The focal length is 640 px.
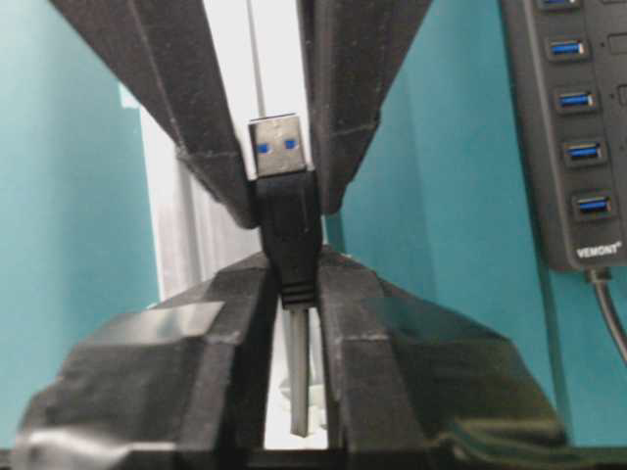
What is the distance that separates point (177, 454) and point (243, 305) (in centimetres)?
3.3

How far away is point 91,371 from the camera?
80 mm

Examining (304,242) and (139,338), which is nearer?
(139,338)

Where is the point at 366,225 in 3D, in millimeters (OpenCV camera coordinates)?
(23, -7, 252)

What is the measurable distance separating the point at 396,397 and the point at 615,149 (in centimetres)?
20.8

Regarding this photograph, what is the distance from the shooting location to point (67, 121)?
0.248 metres

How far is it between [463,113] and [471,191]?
33mm

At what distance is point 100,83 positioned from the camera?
0.822ft

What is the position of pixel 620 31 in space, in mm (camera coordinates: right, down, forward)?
(123, -84, 251)

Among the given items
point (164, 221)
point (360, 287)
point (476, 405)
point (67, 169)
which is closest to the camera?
point (476, 405)

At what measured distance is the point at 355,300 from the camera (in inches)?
4.29

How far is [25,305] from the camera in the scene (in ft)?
0.790

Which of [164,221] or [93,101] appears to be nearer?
[164,221]

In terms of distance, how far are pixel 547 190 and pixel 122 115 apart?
169mm

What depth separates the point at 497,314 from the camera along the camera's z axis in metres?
0.252

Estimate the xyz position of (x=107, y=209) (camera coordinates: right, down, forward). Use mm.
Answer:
(-78, -14, 246)

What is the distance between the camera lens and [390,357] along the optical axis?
0.275ft

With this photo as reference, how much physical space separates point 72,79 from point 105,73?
13mm

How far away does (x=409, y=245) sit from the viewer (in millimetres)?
253

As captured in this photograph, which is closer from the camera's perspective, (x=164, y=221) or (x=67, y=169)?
(x=164, y=221)

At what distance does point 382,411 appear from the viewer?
77mm

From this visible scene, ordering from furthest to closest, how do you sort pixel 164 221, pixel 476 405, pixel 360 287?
pixel 164 221 → pixel 360 287 → pixel 476 405

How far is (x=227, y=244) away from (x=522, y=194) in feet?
0.402
